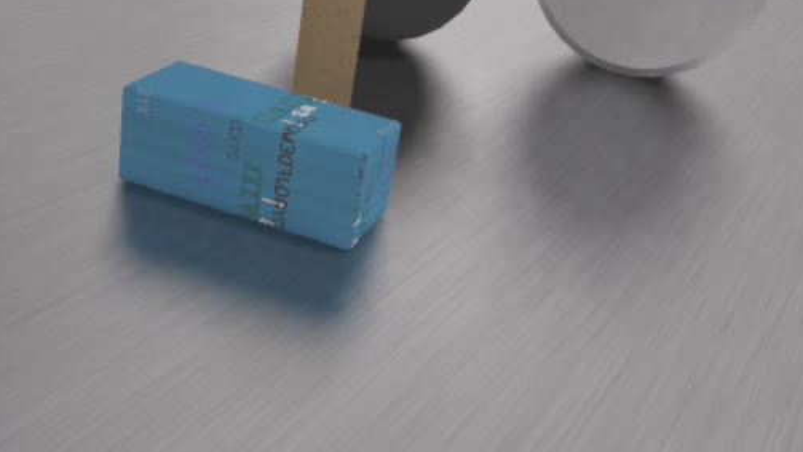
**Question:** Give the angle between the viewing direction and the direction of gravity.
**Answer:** 64°

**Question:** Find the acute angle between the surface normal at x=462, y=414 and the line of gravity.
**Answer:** 0°

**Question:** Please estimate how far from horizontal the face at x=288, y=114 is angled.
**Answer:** 0°

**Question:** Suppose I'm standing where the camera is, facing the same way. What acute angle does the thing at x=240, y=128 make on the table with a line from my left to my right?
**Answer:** 19°

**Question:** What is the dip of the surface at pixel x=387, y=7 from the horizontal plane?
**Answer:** 63°

